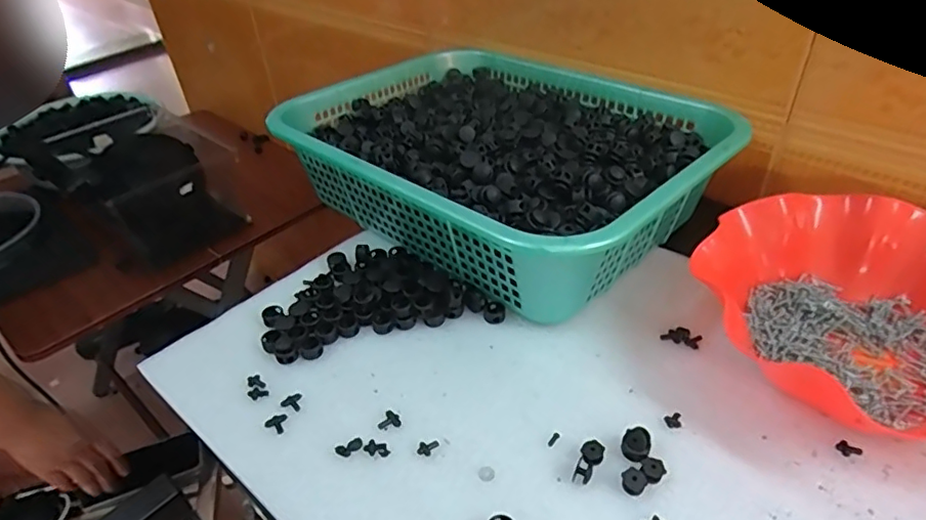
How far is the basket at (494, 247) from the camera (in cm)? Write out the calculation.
Edges: (265, 122), (687, 220)
Actual span ≈ 42.4 cm
Span in the image = √((687 − 265)² + (220 − 122)²) = 433 px
Focal length ≈ 580 px
Distance from the camera = focal length × actual span ÷ span in the image = 580 × 42.4 ÷ 433 = 56.8 cm
